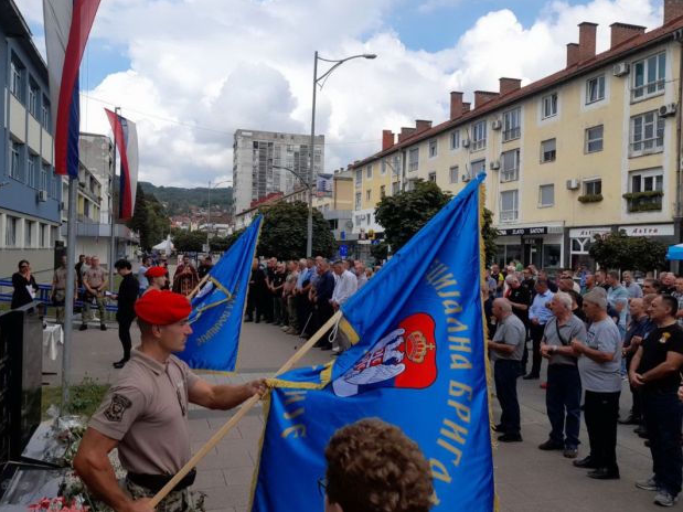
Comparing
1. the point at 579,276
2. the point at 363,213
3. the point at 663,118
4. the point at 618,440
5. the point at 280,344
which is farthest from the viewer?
the point at 363,213

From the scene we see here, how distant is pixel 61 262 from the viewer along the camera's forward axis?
51.7ft

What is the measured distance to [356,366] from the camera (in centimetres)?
321

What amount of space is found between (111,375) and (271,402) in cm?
760

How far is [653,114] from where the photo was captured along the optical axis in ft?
93.2

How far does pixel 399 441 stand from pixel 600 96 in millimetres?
33650

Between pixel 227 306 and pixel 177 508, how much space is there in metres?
3.82

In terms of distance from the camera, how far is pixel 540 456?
6.55 meters

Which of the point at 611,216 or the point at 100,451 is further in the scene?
the point at 611,216

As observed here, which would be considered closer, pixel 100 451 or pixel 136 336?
pixel 100 451

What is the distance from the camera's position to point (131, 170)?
1493cm

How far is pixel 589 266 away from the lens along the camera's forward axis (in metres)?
31.2

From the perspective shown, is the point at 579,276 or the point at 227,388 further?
the point at 579,276

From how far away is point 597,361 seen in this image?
596cm

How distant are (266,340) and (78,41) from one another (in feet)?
32.7

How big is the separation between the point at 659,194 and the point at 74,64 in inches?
1101

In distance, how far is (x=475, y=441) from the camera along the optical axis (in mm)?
3123

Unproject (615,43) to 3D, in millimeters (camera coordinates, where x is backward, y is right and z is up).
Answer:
(-32930, 14726, 11438)

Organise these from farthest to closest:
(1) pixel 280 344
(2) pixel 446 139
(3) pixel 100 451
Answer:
1. (2) pixel 446 139
2. (1) pixel 280 344
3. (3) pixel 100 451

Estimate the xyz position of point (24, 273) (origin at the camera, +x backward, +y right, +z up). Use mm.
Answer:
(-10709, -5670, -306)

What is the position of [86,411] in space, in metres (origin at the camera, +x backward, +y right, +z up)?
(-7.29, -3.10, -1.88)

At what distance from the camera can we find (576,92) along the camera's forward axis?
33011 mm

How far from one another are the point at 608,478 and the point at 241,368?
678 centimetres
